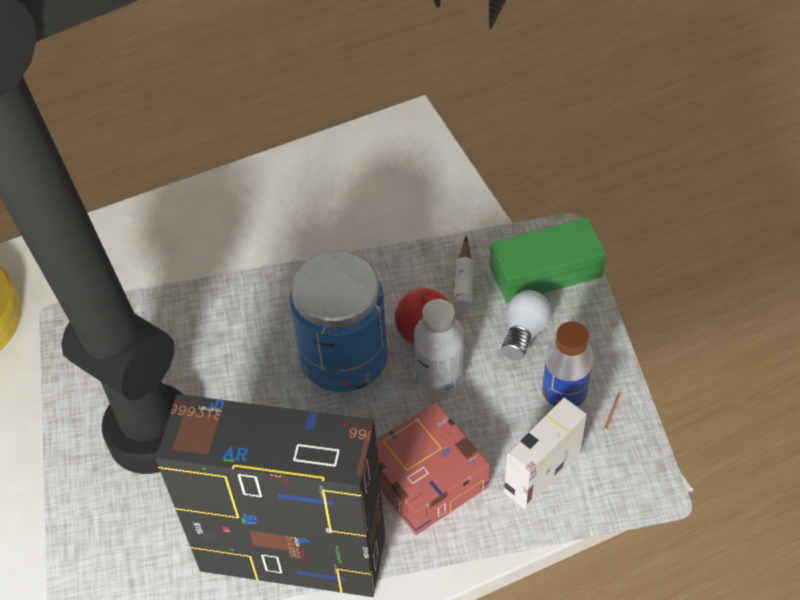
Checking: how far is the box at <544, 453> from my camera right now? Round it. 109 centimeters
Checking: how far is the surface at <163, 405> from my camera right now? Round it. 114 centimeters
Checking: how far is the jar at <339, 321> from my camera right now? Round it. 113 centimeters
Checking: how far is the bottle at <567, 366> from my camera right now? Round it. 114 centimeters
Checking: how far is the surface at <530, 203> from my camera right now? Round it. 217 centimeters
Checking: how far is the surface at <523, 369> from my camera right now? Round it. 124 centimeters
